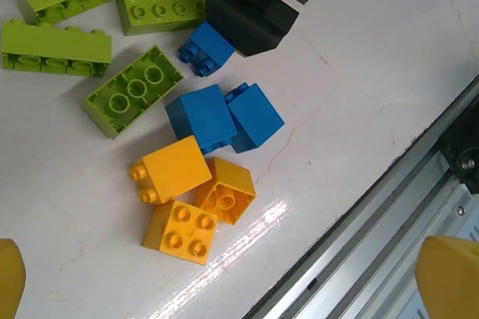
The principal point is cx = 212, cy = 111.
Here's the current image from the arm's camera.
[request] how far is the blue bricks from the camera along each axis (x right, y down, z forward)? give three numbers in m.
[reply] (-0.007, 0.004, 0.267)
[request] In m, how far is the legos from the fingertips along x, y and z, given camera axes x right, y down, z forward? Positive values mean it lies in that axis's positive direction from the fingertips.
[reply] (-0.055, -0.050, 0.176)
